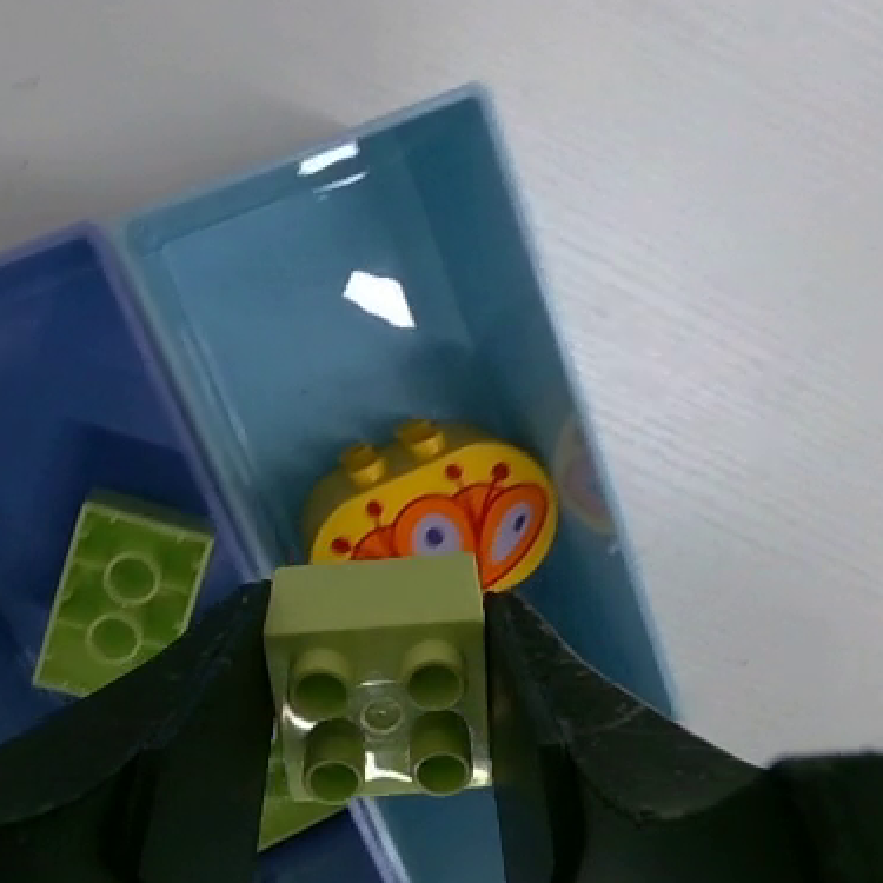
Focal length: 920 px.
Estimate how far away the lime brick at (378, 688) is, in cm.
13.8
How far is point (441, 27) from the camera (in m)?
0.233
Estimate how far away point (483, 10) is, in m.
0.234
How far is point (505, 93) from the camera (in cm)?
23.9
